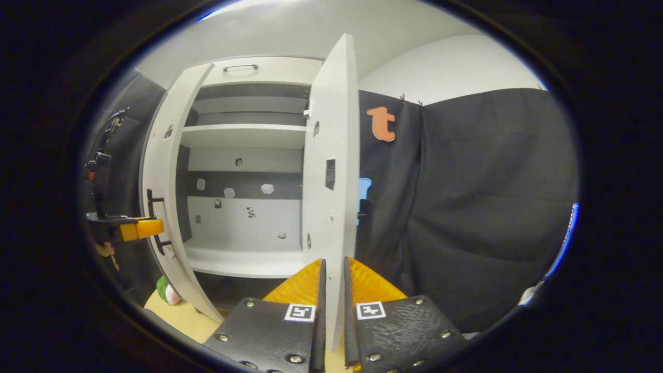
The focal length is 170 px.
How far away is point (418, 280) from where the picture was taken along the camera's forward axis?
0.901 m

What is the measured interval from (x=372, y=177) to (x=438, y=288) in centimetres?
97.9

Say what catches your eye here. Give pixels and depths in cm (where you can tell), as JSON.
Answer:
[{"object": "white shoe cabinet", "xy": [243, 135], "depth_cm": 42.6}, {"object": "handle", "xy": [240, 68]}]

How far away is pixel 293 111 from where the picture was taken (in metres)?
0.626

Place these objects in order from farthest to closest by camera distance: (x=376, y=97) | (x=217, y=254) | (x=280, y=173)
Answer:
(x=376, y=97)
(x=280, y=173)
(x=217, y=254)

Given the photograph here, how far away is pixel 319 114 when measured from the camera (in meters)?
0.281

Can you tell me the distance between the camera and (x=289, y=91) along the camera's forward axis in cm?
43.2

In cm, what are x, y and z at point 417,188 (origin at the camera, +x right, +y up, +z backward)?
(61.4, 1.9, -108.9)

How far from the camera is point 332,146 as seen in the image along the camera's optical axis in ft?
0.673

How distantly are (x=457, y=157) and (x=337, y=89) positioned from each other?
3.200 ft

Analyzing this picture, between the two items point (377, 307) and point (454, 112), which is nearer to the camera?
point (377, 307)

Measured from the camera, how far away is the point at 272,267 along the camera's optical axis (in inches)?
18.39

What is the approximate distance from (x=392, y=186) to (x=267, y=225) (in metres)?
0.810

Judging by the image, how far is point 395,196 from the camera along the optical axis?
104.2cm

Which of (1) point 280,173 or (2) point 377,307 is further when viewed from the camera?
(1) point 280,173

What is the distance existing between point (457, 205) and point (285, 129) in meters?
0.981

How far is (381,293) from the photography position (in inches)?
3.28

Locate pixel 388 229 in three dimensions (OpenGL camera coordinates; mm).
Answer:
(388, -309, -1078)
